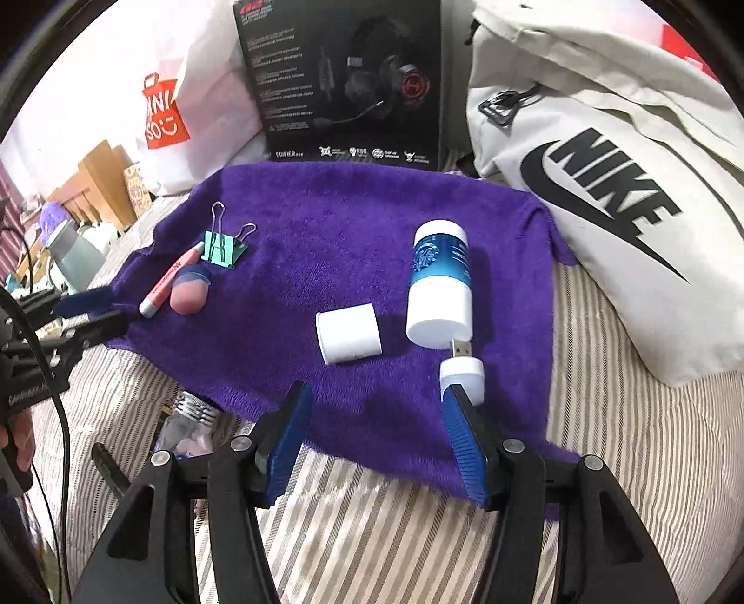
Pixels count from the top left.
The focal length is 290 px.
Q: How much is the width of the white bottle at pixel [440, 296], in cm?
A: Around 3.3 centimetres across.
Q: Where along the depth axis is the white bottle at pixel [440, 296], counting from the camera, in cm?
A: I'd estimate 14.2 centimetres.
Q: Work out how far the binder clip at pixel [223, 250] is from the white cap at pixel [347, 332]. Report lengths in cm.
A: Around 14.5 centimetres.
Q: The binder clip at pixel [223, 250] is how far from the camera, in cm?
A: Somewhere near 21.0 centimetres.
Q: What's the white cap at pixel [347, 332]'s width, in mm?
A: Just about 31 millimetres.
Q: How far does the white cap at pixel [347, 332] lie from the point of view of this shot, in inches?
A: Looks like 5.8 inches.
